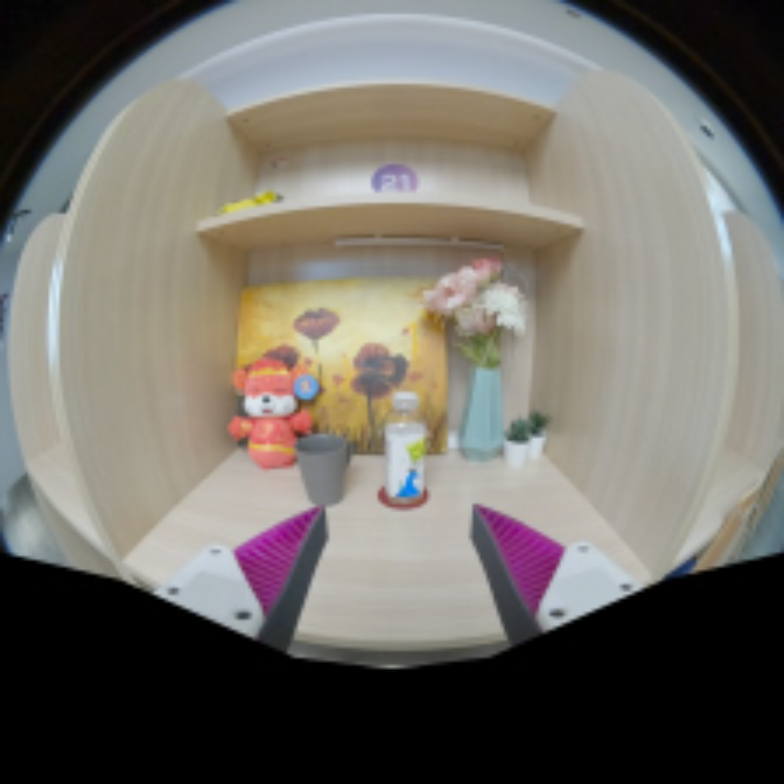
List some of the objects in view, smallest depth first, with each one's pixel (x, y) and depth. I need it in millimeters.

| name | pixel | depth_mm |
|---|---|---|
| gray cup | [320, 456] | 443 |
| clear plastic bottle | [404, 428] | 466 |
| pink and white flowers | [474, 299] | 550 |
| red plush toy | [271, 421] | 587 |
| teal vase | [481, 439] | 611 |
| small potted plant | [516, 439] | 618 |
| small potted plant | [537, 425] | 644 |
| yellow flower painting | [369, 341] | 670 |

